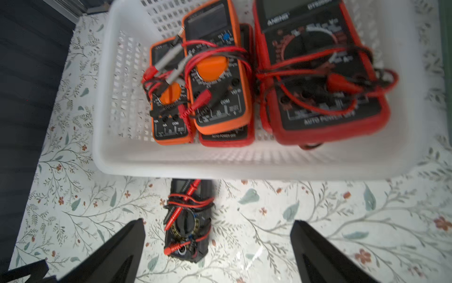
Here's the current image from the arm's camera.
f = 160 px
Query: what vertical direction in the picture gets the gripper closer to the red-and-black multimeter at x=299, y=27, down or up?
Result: up
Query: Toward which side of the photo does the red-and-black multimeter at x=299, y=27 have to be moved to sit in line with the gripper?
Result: left
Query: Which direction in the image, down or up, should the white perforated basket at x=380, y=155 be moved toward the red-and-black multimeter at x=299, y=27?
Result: up
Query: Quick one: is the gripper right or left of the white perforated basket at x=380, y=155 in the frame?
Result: left
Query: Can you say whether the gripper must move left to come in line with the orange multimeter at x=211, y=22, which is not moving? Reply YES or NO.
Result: YES
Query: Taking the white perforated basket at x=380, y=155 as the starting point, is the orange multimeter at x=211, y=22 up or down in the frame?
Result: up
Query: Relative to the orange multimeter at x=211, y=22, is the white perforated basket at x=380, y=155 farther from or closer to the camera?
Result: closer
